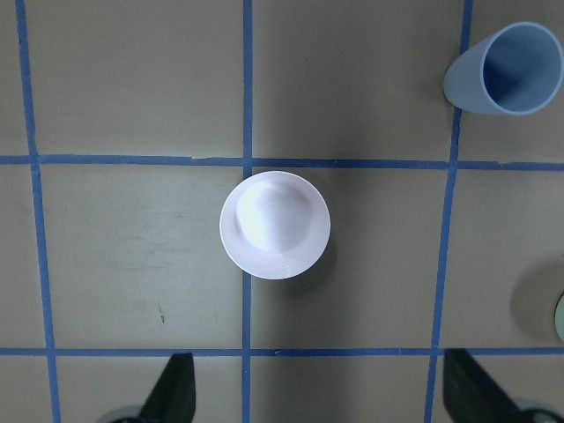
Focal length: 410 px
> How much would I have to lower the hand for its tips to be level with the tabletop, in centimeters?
32.9
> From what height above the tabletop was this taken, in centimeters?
47.5
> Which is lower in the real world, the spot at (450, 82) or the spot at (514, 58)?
spot at (450, 82)
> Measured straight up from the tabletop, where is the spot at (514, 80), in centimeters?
4.2
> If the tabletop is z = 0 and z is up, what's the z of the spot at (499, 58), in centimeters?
3.1
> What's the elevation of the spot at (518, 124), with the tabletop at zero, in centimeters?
0.0
